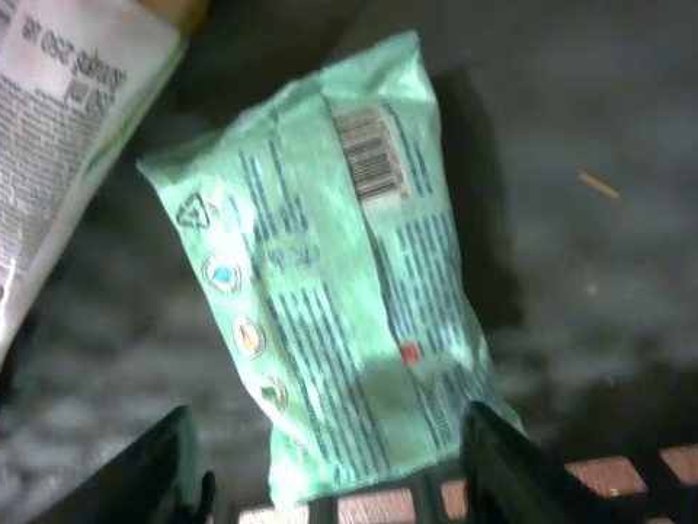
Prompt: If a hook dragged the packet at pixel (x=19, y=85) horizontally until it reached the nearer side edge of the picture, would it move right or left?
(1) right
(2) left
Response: 2

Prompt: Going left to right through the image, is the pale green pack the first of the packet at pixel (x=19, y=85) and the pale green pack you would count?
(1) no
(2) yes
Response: 1

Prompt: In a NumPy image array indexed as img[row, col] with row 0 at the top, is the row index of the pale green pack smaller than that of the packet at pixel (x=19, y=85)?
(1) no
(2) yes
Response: 1

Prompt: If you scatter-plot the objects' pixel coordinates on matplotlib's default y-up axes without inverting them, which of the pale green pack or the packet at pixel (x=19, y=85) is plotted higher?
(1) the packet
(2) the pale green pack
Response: 2

